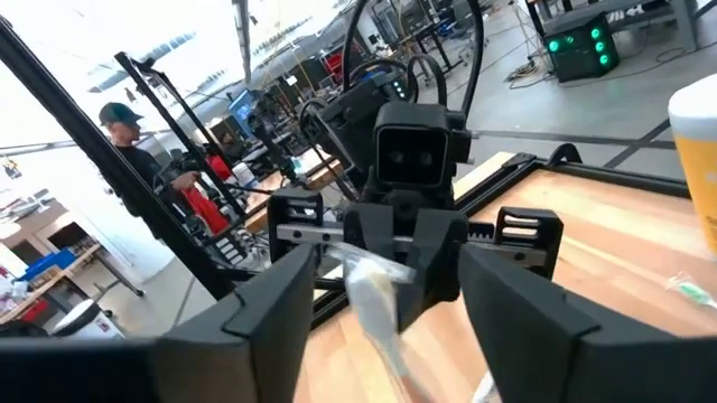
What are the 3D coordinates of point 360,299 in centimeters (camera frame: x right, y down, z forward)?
(0.1, 3.8, 13.6)

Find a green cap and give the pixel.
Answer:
[115,113]

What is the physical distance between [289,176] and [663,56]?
10.197ft

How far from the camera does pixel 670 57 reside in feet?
9.18

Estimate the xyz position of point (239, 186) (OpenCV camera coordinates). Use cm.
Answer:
(-79.3, -8.6, 245.1)

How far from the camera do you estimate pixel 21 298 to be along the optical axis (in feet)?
11.88

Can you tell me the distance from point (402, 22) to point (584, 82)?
328.9 cm

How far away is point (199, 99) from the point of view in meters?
4.81

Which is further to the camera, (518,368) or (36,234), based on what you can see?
(36,234)

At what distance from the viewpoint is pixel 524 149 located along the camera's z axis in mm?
2862

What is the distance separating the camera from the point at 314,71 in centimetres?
540.8

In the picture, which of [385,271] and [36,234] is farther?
[36,234]

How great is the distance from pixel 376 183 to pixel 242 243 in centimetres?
196.0

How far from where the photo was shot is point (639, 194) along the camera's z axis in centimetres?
60.3

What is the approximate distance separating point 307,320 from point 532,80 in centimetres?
467.3

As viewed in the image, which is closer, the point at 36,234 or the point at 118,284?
the point at 36,234

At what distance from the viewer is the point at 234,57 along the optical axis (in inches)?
193.33

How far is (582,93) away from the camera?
3136 millimetres
